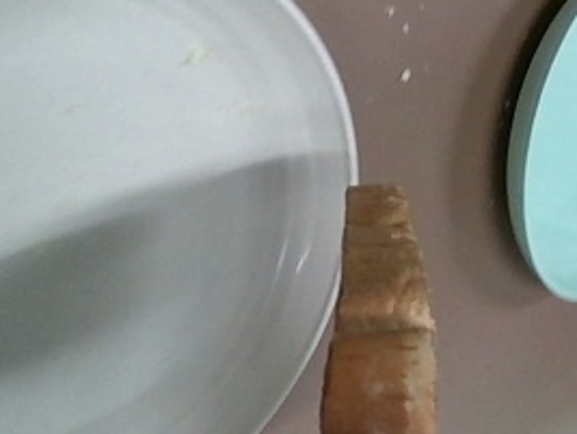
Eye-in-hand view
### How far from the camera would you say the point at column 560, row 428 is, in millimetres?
557mm or so.

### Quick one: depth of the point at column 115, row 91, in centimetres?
I'd say 25.8cm.

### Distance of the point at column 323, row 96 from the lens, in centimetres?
Maybe 29.7cm.

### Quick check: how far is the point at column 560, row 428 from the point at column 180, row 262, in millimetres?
It comes to 367mm.

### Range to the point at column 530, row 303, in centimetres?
It's roughly 47.6cm from the lens.

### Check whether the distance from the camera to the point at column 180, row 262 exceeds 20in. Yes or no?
no

